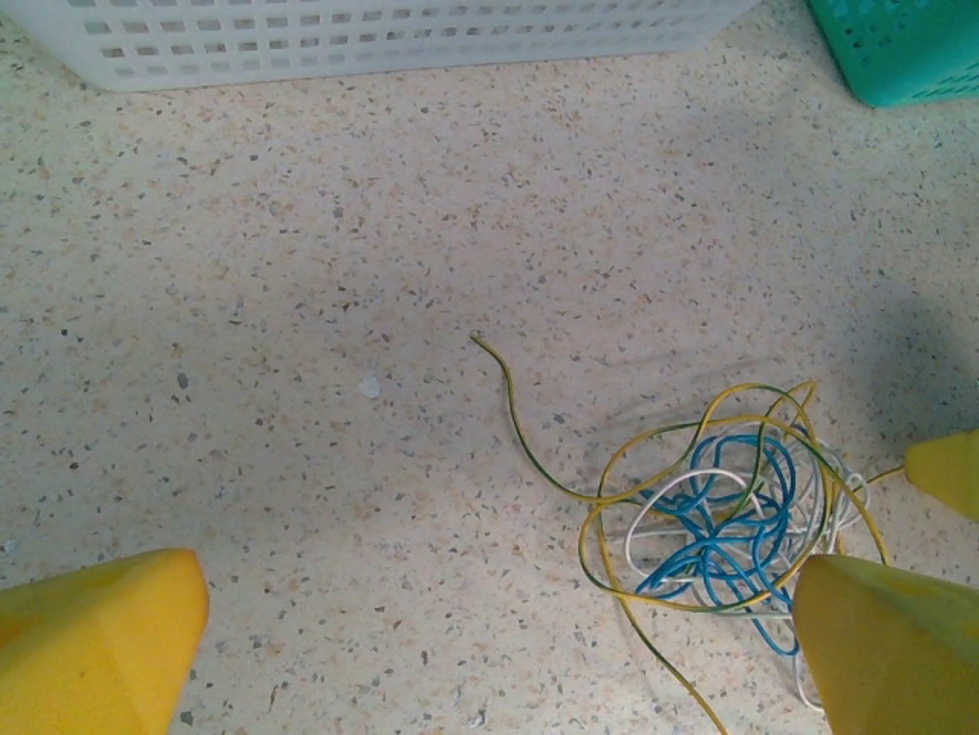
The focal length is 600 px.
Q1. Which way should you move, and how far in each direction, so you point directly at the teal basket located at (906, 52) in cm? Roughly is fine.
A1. 19 cm right / 8 cm up.

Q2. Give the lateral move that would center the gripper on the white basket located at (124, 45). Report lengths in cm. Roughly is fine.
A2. 12 cm left.

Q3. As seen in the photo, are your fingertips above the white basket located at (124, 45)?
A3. No.

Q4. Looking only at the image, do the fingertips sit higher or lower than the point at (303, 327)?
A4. Lower.

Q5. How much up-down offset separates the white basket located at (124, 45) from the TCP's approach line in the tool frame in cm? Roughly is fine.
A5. 8 cm up.

